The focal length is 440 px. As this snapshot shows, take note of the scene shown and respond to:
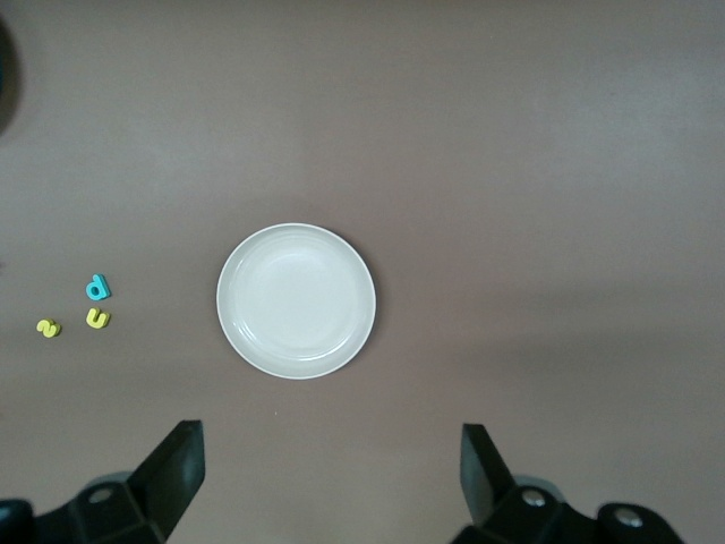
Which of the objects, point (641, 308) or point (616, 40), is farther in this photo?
point (641, 308)

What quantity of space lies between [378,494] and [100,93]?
0.638m

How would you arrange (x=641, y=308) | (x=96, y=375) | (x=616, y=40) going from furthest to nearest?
(x=96, y=375) > (x=641, y=308) > (x=616, y=40)

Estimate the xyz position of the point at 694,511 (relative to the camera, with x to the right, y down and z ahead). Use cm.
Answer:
(44.8, 32.4, 59.2)

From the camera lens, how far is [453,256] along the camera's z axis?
21.82 inches

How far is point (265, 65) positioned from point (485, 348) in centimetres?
44.7

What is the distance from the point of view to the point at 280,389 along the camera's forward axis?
0.589 meters

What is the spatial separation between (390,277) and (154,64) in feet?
1.277

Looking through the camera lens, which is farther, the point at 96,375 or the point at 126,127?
the point at 96,375

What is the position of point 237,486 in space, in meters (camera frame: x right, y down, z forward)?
(-0.181, 0.300, 0.614)

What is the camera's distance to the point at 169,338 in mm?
583

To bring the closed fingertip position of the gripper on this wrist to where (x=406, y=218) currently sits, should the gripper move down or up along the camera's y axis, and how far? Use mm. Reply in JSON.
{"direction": "up", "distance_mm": 129}

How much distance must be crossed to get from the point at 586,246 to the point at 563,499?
1.138 ft

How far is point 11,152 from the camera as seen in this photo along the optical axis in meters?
0.551

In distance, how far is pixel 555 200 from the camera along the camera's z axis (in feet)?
1.770

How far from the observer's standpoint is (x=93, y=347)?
23.14 inches

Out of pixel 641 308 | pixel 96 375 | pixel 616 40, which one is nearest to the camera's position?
pixel 616 40

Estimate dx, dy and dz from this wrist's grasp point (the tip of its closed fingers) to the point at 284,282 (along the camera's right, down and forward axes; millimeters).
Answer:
(-92, -48, 396)

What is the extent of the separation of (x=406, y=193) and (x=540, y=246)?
182 mm

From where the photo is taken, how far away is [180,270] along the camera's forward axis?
0.568m

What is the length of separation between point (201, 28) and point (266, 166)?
0.584 feet

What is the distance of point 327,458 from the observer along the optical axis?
602mm

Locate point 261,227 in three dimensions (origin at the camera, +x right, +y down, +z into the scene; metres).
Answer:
(-0.132, -0.059, 0.556)

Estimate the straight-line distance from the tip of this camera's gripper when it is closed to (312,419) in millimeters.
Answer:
457

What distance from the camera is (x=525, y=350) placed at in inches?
22.41

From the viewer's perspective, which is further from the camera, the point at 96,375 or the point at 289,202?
the point at 96,375

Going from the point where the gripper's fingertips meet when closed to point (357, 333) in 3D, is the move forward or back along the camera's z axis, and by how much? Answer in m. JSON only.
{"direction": "forward", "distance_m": 0.394}
